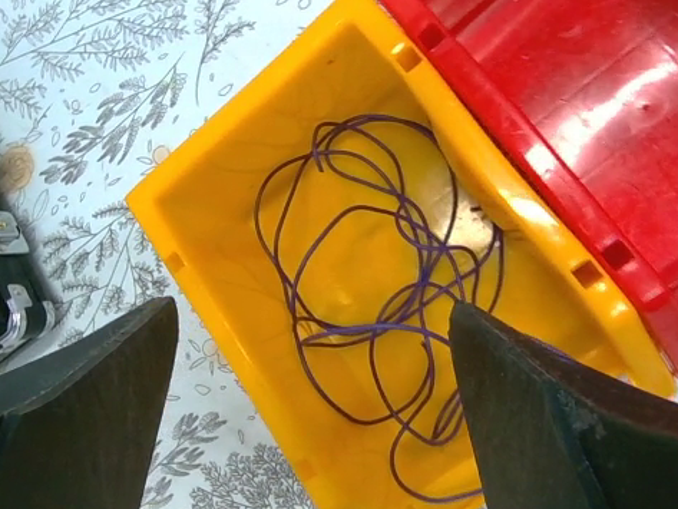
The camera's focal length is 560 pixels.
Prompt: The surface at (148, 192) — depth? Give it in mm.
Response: 212 millimeters

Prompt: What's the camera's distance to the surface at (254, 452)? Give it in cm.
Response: 28.6 centimeters

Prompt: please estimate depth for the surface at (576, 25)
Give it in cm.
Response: 24.0 centimeters

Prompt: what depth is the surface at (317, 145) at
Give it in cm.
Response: 26.2 centimeters

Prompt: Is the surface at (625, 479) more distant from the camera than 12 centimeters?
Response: No

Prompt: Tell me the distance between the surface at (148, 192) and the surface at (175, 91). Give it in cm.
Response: 11.0 centimeters

